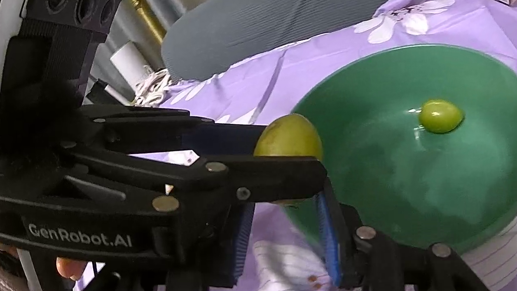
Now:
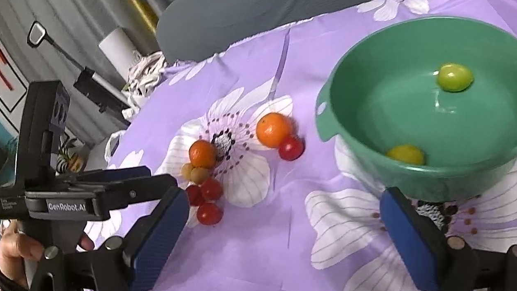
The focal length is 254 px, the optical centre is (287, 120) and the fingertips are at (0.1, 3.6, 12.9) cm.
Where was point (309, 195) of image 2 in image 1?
[255, 243]
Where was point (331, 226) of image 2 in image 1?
[268, 280]
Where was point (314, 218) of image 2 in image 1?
[258, 267]
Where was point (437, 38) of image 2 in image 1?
[423, 69]
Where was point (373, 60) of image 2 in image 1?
[350, 93]
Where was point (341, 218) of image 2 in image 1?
[276, 276]
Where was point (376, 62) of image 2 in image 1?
[353, 95]
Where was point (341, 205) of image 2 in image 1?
[281, 261]
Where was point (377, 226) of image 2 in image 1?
out of view
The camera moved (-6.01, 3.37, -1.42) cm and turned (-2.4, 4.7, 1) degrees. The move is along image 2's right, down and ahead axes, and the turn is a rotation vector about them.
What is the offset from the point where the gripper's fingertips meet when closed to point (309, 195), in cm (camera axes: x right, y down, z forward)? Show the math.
Same point in image 1: (255, 243)
Lens distortion: large, but it has little effect on this depth
Corrected for the turn = (255, 243) rotated by (2.4, -4.7, -1) degrees = (236, 232)
Parallax in x = 236 − 309 = -73 px
Pixels from centre = 236 − 287 = -51 px
Depth = (focal length × move right − pixels from centre × move ahead) / parallax = (254 × (-6.01) − (-51) × (-1.42)) / (-73) = (-1526.54 − 72.42) / (-73) = -1598.96 / (-73) = 21.9 cm
Right of the camera ≈ 1.9 cm
Down from the camera ≈ 6.7 cm
Offset = (right, down, depth) − fingertips = (1.9, 6.7, 21.9) − (0.1, 3.6, 12.9) = (1.8, 3.1, 9.0) cm
Between the fingers? no
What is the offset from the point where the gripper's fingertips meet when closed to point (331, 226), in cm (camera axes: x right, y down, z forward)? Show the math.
Same point in image 1: (268, 280)
Lens distortion: large, but it has little effect on this depth
Corrected for the turn = (268, 280) rotated by (2.4, -4.7, -1) degrees = (250, 267)
Parallax in x = 250 − 331 = -81 px
Pixels from centre = 250 − 287 = -37 px
Depth = (focal length × move right − pixels from centre × move ahead) / parallax = (254 × (-6.01) − (-37) × (-1.42)) / (-81) = (-1526.54 − 52.54) / (-81) = -1579.08 / (-81) = 19.5 cm
Right of the camera ≈ 3.6 cm
Down from the camera ≈ 8.8 cm
Offset = (right, down, depth) − fingertips = (3.6, 8.8, 19.5) − (0.1, 3.6, 12.9) = (3.5, 5.2, 6.6) cm
Between the fingers? no
